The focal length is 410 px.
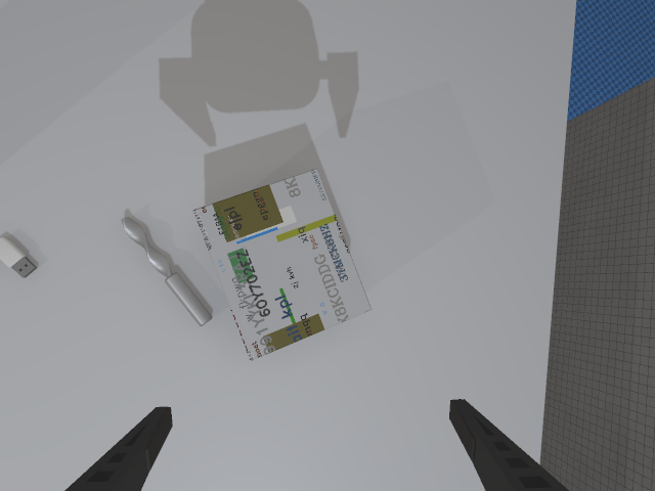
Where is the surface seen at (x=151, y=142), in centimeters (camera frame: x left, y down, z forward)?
(15.5, -9.1, 36.3)

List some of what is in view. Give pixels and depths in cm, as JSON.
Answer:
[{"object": "box", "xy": [282, 262], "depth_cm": 29.6}, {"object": "plug", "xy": [15, 258], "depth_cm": 32.9}]

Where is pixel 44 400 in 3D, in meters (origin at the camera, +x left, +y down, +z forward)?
(0.227, 0.124, 0.331)

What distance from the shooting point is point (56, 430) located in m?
0.330

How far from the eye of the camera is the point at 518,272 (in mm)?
416

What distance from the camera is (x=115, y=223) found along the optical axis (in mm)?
352

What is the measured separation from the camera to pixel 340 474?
367 millimetres

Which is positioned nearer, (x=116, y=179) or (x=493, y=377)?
(x=116, y=179)

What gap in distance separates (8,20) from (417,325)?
44.8 cm

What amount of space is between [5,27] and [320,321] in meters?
0.365

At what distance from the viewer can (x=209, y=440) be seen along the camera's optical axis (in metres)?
0.350

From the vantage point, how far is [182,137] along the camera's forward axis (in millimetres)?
368

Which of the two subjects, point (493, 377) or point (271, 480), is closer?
point (271, 480)

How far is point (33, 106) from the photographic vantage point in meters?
0.348

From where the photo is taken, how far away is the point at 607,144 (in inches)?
26.57

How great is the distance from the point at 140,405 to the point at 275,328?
0.150m

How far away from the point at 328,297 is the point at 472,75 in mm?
290
